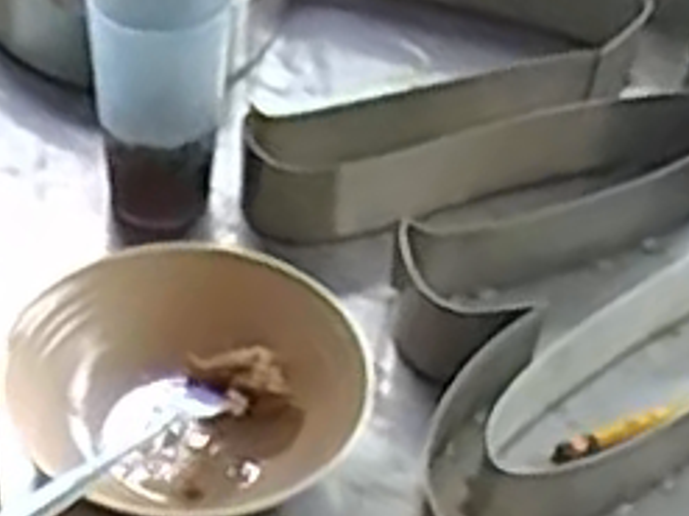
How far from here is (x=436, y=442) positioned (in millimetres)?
785

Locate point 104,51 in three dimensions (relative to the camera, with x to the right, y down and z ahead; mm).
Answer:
(-123, -105, 813)

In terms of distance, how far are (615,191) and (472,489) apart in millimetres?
221

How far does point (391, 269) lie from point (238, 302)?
10.9cm

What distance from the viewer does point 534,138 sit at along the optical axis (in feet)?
2.94

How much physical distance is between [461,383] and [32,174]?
279 mm

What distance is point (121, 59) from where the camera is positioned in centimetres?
81.1

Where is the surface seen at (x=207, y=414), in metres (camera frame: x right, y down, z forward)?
(-0.065, 0.074, 0.745)

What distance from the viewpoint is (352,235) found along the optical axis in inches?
34.05

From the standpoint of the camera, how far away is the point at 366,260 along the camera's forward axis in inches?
34.06

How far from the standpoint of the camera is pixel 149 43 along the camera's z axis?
0.79 meters

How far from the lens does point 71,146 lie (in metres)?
0.91

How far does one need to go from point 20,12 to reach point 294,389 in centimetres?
34.2

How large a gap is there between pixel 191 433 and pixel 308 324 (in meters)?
0.08

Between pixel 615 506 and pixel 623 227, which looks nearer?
pixel 615 506

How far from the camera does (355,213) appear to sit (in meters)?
0.86

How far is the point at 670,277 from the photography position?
2.812 feet

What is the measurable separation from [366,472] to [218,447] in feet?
0.24

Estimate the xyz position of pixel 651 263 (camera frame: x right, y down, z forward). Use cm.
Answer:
(16.2, 0.4, 86.7)
